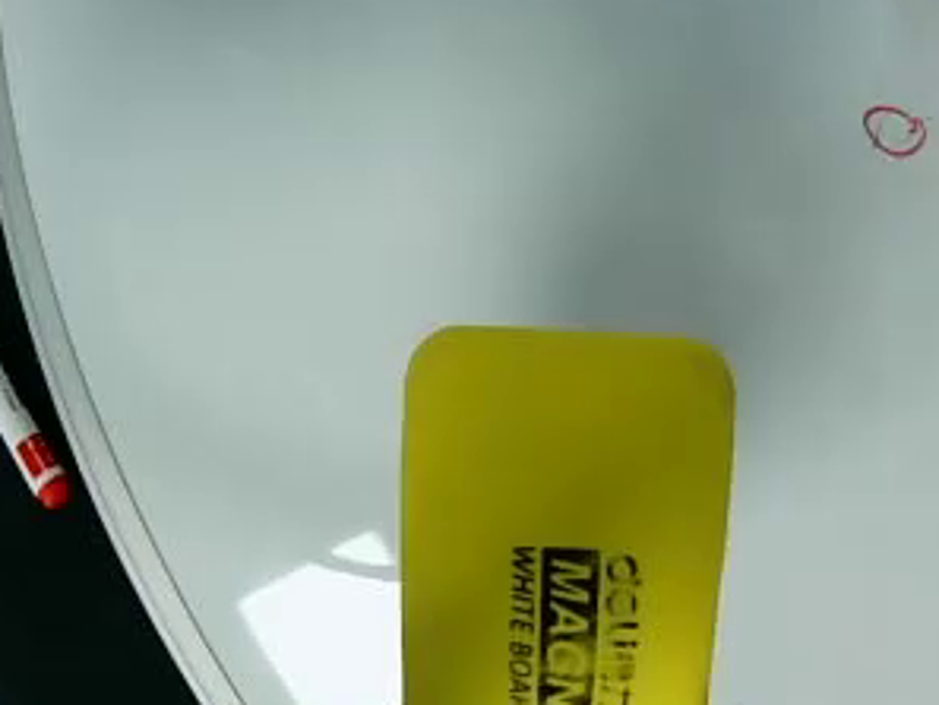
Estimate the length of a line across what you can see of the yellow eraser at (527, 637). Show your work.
Actual span ≈ 4.6 cm
Opposite edges: (402, 632), (708, 645)
Apparent span = √((708 − 402)² + (645 − 632)²) = 306 px
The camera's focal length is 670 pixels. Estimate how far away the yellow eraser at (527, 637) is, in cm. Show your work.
Distance from the camera = focal length × actual span / apparent span = 670 × 4.6 / 306 = 10.1 cm
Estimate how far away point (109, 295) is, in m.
0.21
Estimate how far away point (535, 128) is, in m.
0.22
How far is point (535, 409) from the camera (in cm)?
9.5
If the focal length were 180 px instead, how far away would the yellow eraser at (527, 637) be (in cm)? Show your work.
Distance from the camera = focal length × actual span / apparent span = 180 × 4.6 / 306 = 2.7 cm
